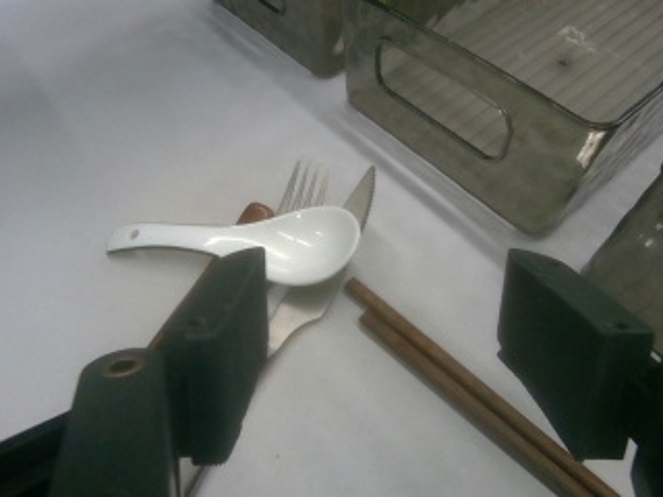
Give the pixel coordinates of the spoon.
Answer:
[268,241]

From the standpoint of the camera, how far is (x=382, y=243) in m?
0.23

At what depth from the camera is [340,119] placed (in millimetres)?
282

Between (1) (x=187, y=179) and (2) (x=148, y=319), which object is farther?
(1) (x=187, y=179)

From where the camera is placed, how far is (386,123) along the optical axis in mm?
265

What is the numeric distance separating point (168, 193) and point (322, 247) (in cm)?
10.7

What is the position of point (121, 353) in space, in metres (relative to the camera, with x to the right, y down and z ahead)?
(-0.032, 0.016, 0.069)

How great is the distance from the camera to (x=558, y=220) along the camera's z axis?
214 mm

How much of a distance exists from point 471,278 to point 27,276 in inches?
8.83

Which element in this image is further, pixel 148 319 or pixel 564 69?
pixel 564 69

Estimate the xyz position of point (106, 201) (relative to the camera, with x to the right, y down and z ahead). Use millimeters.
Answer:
(-127, -26, 257)

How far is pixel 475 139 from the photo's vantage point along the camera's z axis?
0.26 meters

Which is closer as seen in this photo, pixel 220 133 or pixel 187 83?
pixel 220 133

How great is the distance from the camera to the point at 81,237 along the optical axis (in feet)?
0.81

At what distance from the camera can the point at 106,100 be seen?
0.31m

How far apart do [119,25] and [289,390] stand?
0.32 m

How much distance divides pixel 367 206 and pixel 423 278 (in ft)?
0.17

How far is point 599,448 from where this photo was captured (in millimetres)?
74
